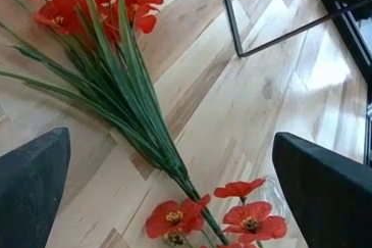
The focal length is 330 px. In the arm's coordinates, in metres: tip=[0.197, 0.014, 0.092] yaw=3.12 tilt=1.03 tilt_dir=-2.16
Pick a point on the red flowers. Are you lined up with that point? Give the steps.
Red flowers: pixel (76, 0)
Going straight down, the gripper lands at: (38, 189)
Gap right in the picture ~ -0.011 m, after correcting for the viewing angle (in raw pixels, the point is right of the landing spot)
Gap up in the picture ~ 0.100 m
Picture right, in the arm's axes = (cos(yaw), sin(yaw)) = (cos(3.12), sin(3.12)) = (-1.000, 0.022)
Picture up, in the arm's axes = (-sin(yaw), cos(yaw)) = (-0.022, -1.000)
Move = gap right * picture right + gap up * picture up = -0.011 * (-1.000, 0.022) + 0.100 * (-0.022, -1.000) = (0.009, -0.100) m
Target = tip + move = (0.197, 0.014) + (0.009, -0.100) = (0.206, -0.086) m
Distance to move = sqrt(0.009**2 + (-0.100)**2) = 0.100 m
Lined up (within 0.02 m)? 0.100 >= 0.02, so no
